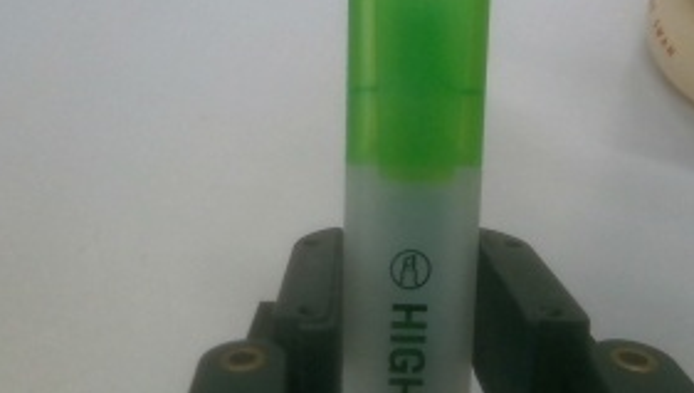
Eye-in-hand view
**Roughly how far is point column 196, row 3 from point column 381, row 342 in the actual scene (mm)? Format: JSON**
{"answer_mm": 250}

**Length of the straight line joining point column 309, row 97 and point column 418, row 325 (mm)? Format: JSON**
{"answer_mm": 168}

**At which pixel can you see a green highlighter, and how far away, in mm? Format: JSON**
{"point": [416, 186], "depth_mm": 85}

